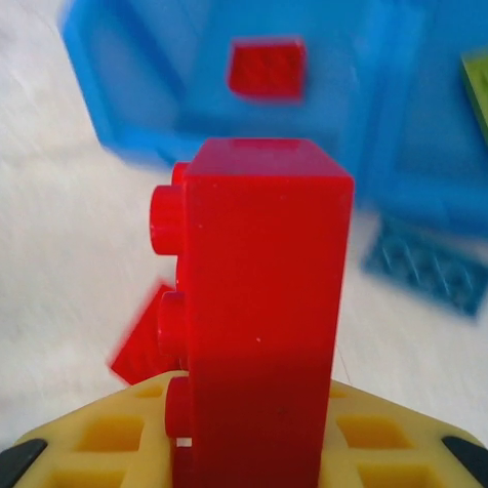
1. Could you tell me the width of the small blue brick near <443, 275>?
Somewhere near 3 centimetres.
